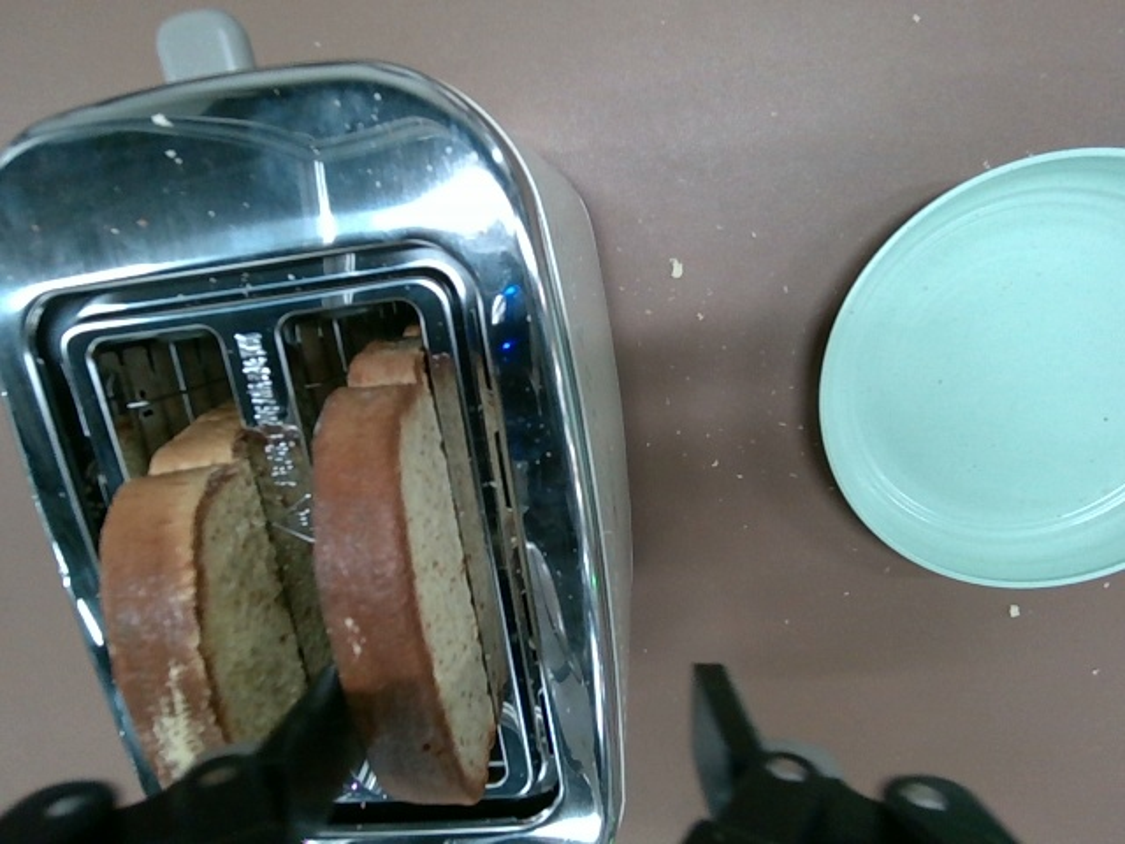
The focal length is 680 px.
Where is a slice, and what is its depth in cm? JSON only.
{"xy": [396, 602], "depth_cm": 13.5}
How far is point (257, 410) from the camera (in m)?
0.172
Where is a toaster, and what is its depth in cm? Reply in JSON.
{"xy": [213, 232], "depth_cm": 15.9}
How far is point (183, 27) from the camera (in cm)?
19.7
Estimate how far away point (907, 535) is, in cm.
33.6
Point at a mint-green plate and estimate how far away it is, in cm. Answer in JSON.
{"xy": [974, 373], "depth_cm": 32.1}
